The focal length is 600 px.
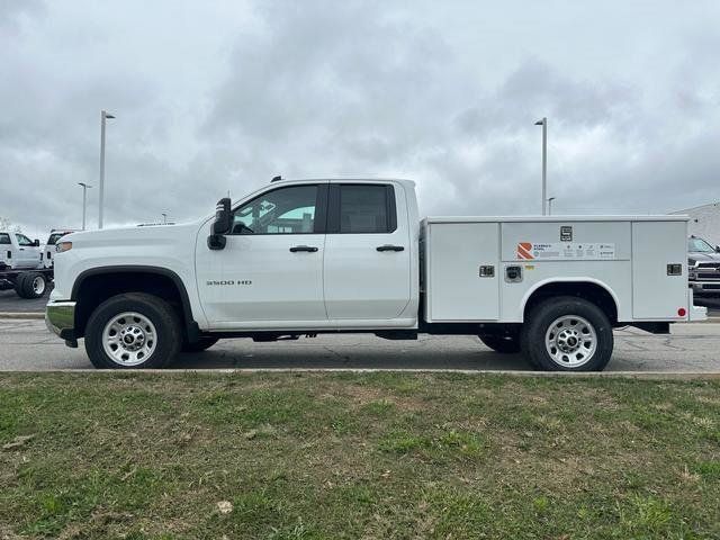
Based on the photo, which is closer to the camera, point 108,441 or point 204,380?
point 108,441

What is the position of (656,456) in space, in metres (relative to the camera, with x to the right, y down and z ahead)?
(1.87, 1.18, 3.76)

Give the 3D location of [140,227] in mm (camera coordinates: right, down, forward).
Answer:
(-2330, -447, 6309)

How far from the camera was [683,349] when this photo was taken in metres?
9.29

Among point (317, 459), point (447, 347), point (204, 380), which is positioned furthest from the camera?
point (447, 347)

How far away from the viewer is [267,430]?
4.11 metres

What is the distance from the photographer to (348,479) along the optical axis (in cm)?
341

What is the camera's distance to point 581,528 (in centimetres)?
291

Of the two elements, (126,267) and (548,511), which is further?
(126,267)

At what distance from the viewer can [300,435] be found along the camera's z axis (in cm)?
405

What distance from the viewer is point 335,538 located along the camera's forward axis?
2.81 metres

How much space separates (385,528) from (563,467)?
4.27 feet

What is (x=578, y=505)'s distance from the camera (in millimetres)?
3131

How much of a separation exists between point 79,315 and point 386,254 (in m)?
3.38

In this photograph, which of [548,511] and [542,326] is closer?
[548,511]

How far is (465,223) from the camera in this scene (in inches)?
250

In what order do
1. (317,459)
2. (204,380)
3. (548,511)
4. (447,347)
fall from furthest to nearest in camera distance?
(447,347) → (204,380) → (317,459) → (548,511)

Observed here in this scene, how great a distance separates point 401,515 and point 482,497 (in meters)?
0.48

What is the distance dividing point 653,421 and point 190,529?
3263 millimetres

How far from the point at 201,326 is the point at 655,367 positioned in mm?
5472

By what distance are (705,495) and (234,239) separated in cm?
466

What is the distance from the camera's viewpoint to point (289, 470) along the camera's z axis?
3504 millimetres

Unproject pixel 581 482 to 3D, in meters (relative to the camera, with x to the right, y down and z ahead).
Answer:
(1.26, 1.21, 3.40)
